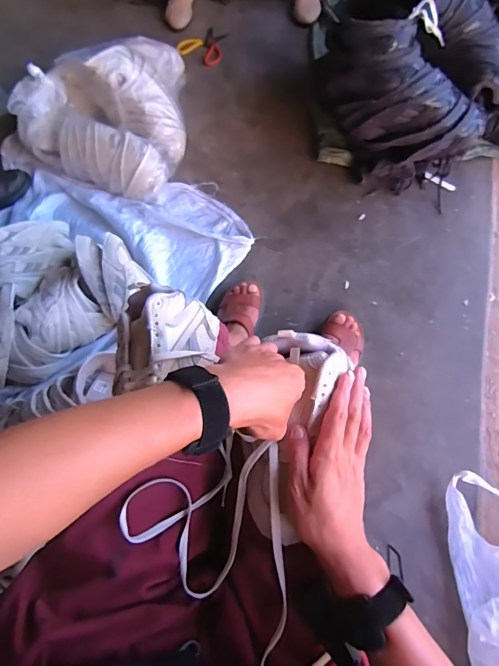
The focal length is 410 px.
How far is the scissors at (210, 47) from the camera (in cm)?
132.5
